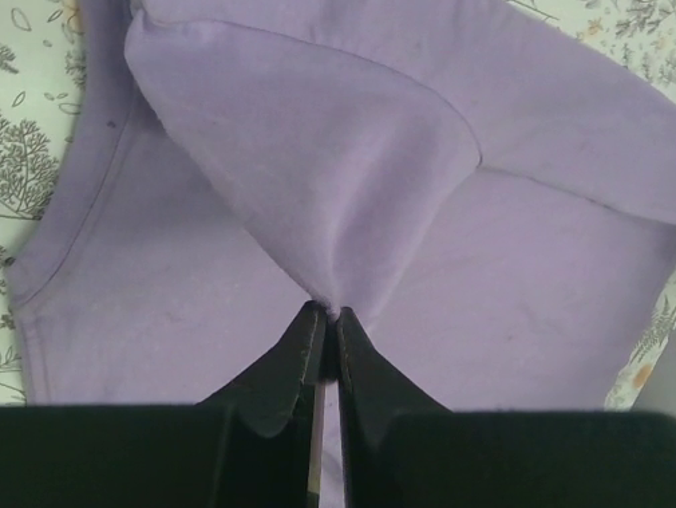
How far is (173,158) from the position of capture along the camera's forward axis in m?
0.263

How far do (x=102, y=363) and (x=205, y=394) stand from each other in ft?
0.233

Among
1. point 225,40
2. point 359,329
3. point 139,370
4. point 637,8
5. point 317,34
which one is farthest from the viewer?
point 637,8

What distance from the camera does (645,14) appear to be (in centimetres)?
41.4

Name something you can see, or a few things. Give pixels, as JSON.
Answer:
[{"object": "fabric", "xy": [356, 166]}]

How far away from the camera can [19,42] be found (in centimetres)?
21.1

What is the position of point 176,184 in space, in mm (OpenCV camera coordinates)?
(-83, -36, 269)

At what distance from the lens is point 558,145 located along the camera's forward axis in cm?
41.4

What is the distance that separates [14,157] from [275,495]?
9.06 inches

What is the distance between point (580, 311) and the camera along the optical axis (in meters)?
0.547

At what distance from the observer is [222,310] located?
0.315 metres

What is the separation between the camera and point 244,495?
0.039m

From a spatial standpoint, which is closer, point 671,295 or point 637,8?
point 637,8

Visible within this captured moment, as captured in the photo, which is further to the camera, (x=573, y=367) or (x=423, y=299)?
(x=573, y=367)

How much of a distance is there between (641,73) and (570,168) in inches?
4.09

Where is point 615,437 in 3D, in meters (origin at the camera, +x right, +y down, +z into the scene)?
(0.017, 0.011, 0.033)

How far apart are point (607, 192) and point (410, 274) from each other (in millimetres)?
223

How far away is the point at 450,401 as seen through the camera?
1.585 ft
